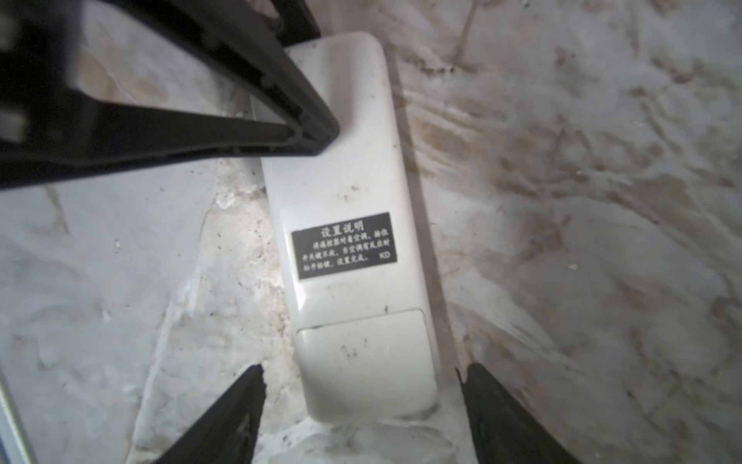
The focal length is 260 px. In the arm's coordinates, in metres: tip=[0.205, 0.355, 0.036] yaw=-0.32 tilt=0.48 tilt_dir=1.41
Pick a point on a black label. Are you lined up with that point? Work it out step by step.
Black label: pixel (345, 244)
Where the gripper would land: (362, 377)
Error right in the picture ≈ -0.006 m
Error up in the picture ≈ 0.046 m
Picture right, in the arm's axes = (cos(yaw), sin(yaw)) = (cos(-0.32), sin(-0.32)) = (0.949, -0.315)
Picture up, in the arm's axes = (-sin(yaw), cos(yaw)) = (0.315, 0.949)
Move = error right × picture right + error up × picture up = -0.006 × (0.949, -0.315) + 0.046 × (0.315, 0.949) = (0.009, 0.046) m
New position = tip + move = (0.205, 0.355) + (0.009, 0.046) = (0.214, 0.401) m
Length of the move = √(0.009² + 0.046²) = 0.047 m
Lined up (within 0.02 m)? 0.047 ≥ 0.02, so no
